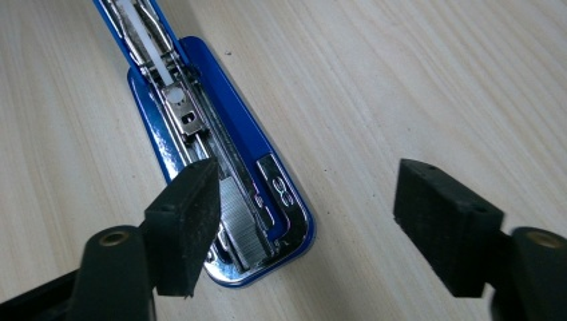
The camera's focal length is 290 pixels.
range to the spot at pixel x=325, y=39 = 0.171 m
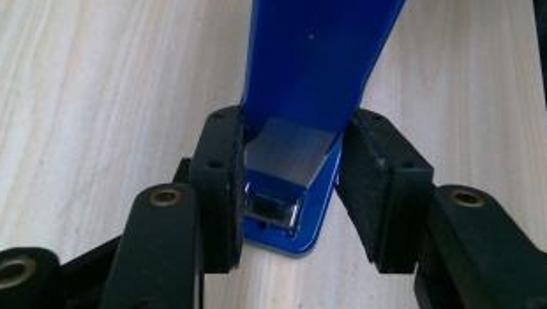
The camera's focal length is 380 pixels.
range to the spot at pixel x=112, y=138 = 0.180 m
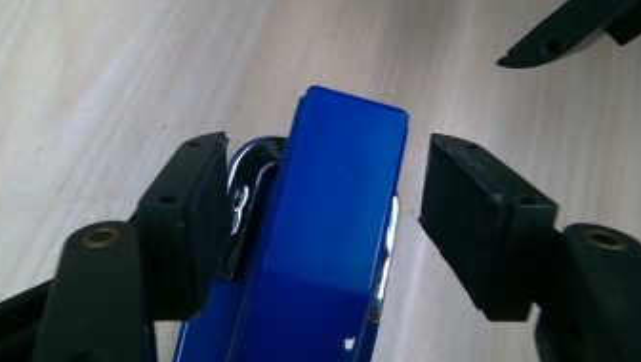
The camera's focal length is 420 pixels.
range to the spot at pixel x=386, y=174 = 0.083 m
